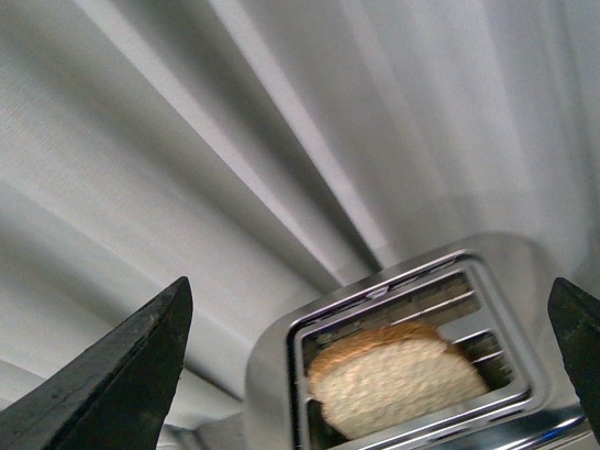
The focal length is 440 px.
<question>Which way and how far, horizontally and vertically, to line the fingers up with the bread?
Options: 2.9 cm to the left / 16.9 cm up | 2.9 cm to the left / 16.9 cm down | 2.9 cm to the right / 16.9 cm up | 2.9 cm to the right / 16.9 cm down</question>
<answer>2.9 cm to the right / 16.9 cm down</answer>
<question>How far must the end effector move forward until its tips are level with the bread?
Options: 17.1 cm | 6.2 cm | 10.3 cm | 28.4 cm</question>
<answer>10.3 cm</answer>
